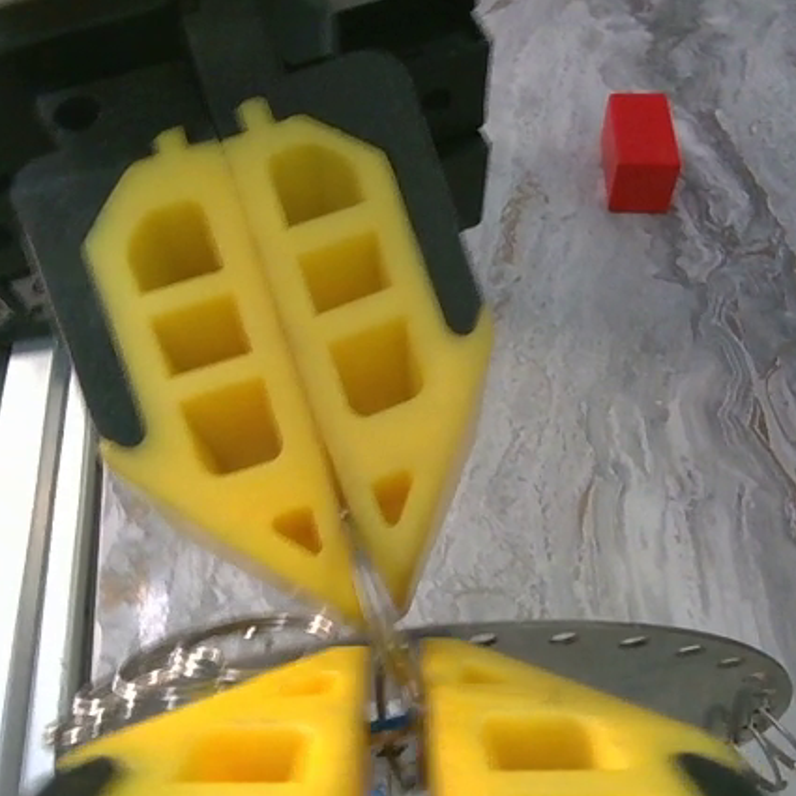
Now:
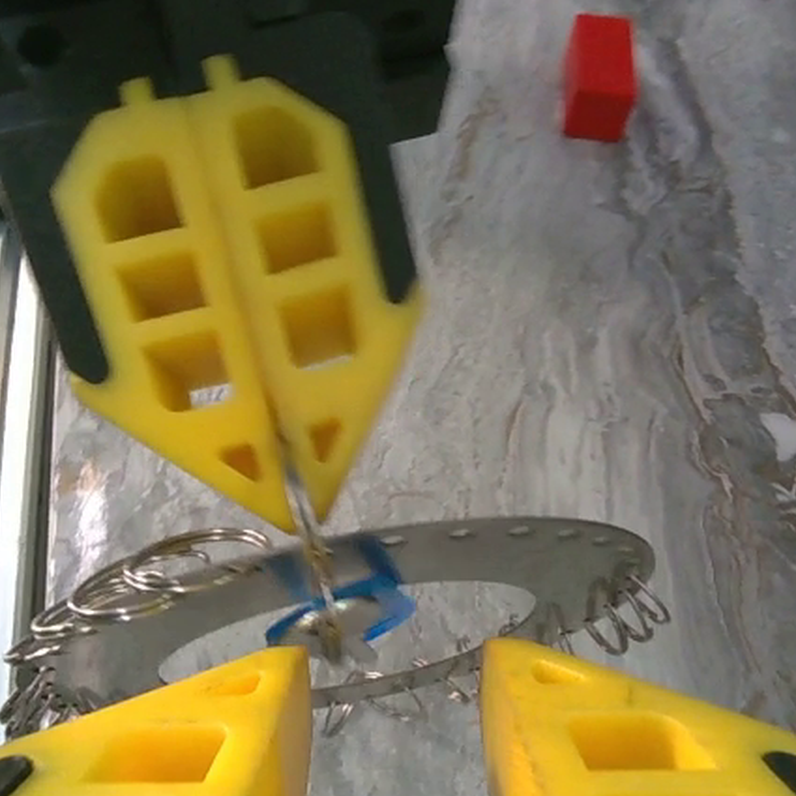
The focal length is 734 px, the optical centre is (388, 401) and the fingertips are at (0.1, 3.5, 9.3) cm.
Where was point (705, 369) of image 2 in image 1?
[792, 437]
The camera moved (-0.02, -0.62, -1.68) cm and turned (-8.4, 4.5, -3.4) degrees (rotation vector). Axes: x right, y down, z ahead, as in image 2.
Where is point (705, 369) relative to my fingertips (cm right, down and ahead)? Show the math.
In image 1: (792, 437)
Lens distortion: small, but the parallax is too slight for a reliable depth
Depth by eye ≈ 31.0 cm
Right of the camera = (x - centre x) · depth / focal length = (705 - 388) · 31.0 / 734 = 13.4 cm
Down from the camera = (y - centre y) · depth / focal length = (369 - 401) · 31.0 / 734 = -1.4 cm
Offset = (right, down, depth) - fingertips = (13.4, -1.4, 31.0) - (0.1, 3.5, 9.3) = (13.3, -4.9, 21.7) cm
Would the fingertips close on that exact spot? no
